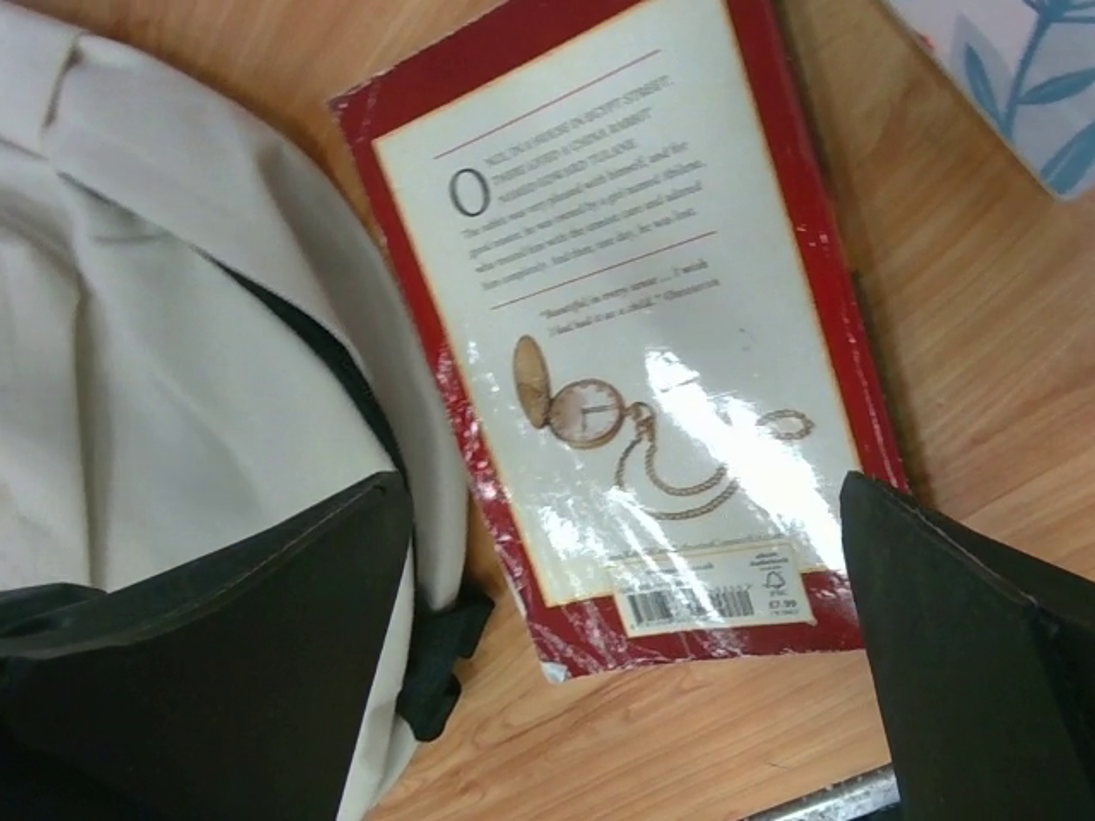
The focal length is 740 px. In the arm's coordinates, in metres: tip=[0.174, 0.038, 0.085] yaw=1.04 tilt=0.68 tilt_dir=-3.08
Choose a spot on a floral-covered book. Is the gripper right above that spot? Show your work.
Floral-covered book: pixel (1082, 72)
Spot straight below the gripper: (698, 404)
Error right in the picture: about 0.078 m
Error up in the picture: about 0.080 m
Picture right, in the arm's axes = (cos(yaw), sin(yaw)) = (cos(1.04), sin(1.04)) = (0.506, 0.862)
Picture up, in the arm's axes = (-sin(yaw), cos(yaw)) = (-0.862, 0.506)
Move = error right * picture right + error up * picture up = 0.078 * (0.506, 0.862) + 0.080 * (-0.862, 0.506) = (-0.029, 0.108) m
Target = tip + move = (0.174, 0.038) + (-0.029, 0.108) = (0.145, 0.146) m
Distance to move = sqrt((-0.029)^2 + 0.108^2) = 0.112 m
Lined up (within 0.02 m)? 0.112 >= 0.02, so no
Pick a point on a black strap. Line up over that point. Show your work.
Black strap: pixel (447, 631)
Spot straight below the gripper: (698, 404)
Error right in the picture: about -0.090 m
Error up in the picture: about -0.095 m
Picture right, in the arm's axes = (cos(yaw), sin(yaw)) = (cos(1.04), sin(1.04)) = (0.506, 0.862)
Picture up, in the arm's axes = (-sin(yaw), cos(yaw)) = (-0.862, 0.506)
Move = error right * picture right + error up * picture up = -0.090 * (0.506, 0.862) + (-0.095) * (-0.862, 0.506) = (0.036, -0.126) m
Target = tip + move = (0.174, 0.038) + (0.036, -0.126) = (0.210, -0.088) m
Distance to move = sqrt(0.036^2 + (-0.126)^2) = 0.131 m
Lined up before moving (within 0.02 m)? 0.131 >= 0.02, so no
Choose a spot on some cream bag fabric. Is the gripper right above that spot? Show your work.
Cream bag fabric: pixel (134, 423)
Spot straight below the gripper: (698, 404)
Error right in the picture: about -0.216 m
Error up in the picture: about -0.027 m
Picture right, in the arm's axes = (cos(yaw), sin(yaw)) = (cos(1.04), sin(1.04)) = (0.506, 0.862)
Picture up, in the arm's axes = (-sin(yaw), cos(yaw)) = (-0.862, 0.506)
Move = error right * picture right + error up * picture up = -0.216 * (0.506, 0.862) + (-0.027) * (-0.862, 0.506) = (-0.086, -0.200) m
Target = tip + move = (0.174, 0.038) + (-0.086, -0.200) = (0.088, -0.162) m
Distance to move = sqrt((-0.086)^2 + (-0.200)^2) = 0.218 m
Lined up (within 0.02 m)? 0.218 >= 0.02, so no
